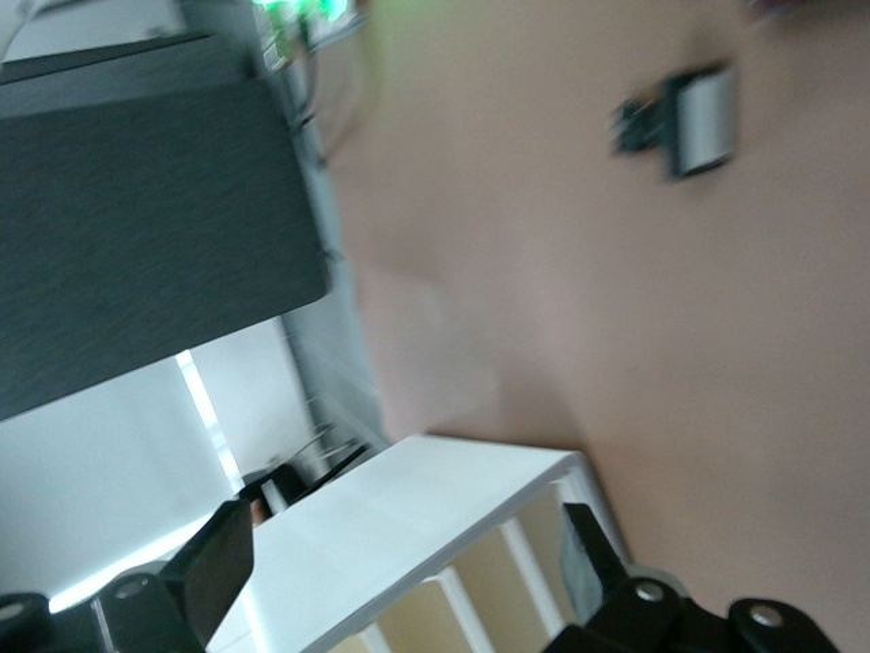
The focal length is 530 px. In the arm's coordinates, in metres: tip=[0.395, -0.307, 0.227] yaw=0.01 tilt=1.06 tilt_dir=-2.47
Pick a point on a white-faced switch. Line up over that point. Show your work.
White-faced switch: at (687, 120)
Where the gripper would land: (784, 287)
Error right in the picture ≈ -0.060 m
Error up in the picture ≈ 0.076 m
Picture right, in the arm's axes = (cos(yaw), sin(yaw)) = (cos(0.01), sin(0.01)) = (1.000, 0.010)
Picture up, in the arm's axes = (-sin(yaw), cos(yaw)) = (-0.010, 1.000)
Move = error right * picture right + error up * picture up = -0.060 * (1.000, 0.010) + 0.076 * (-0.010, 1.000) = (-0.061, 0.075) m
Goal = tip + move = (0.395, -0.307) + (-0.061, 0.075) = (0.334, -0.232) m
Length of the move = sqrt((-0.061)^2 + 0.075^2) = 0.097 m
Lined up before moving (within 0.02 m)? 0.097 >= 0.02, so no
